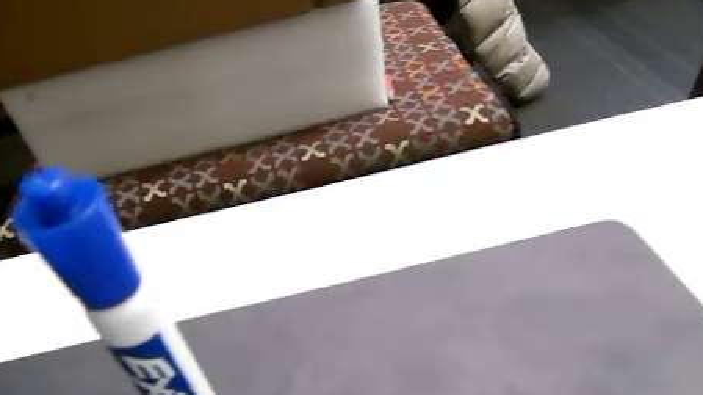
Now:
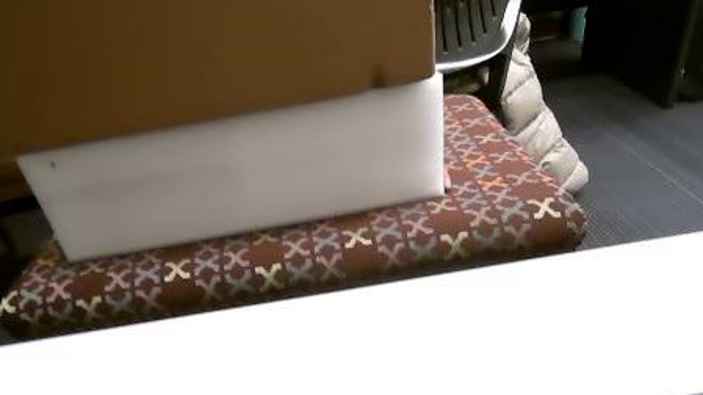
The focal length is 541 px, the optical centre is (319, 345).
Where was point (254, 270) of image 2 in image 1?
[223, 186]
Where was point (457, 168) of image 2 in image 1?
[401, 79]
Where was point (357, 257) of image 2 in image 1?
[313, 169]
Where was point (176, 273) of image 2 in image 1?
[153, 193]
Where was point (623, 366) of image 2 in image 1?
[463, 230]
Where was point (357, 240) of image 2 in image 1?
[312, 153]
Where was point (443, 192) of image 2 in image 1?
[387, 103]
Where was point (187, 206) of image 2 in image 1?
[156, 129]
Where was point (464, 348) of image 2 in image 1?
[366, 227]
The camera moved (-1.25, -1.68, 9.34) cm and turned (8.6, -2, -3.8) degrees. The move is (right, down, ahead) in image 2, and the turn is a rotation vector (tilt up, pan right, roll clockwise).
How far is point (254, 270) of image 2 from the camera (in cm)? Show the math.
Same point in image 1: (223, 186)
Lens distortion: small
With the camera's turn undone = (223, 186) rotated by (-8.6, 2, 3.8) degrees = (253, 267)
Shift in y = 267 − 270 = -3 px, too small to triangulate
Estimated depth ≈ 52.4 cm
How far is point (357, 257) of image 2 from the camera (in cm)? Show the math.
Same point in image 1: (313, 169)
Lens distortion: small
With the camera's turn undone = (313, 169) rotated by (-8.6, 2, 3.8) degrees = (340, 256)
Shift in x = 340 − 357 = -17 px
Pixels from centre = 340 − 319 = 21 px
Depth = (focal length × move right − pixels from centre × move ahead) / shift = (541 × (-1.25) − 21 × 9.34) / (-17) = (-676.25 − 196.14) / (-17) = -872.39 / (-17) = 51.3 cm
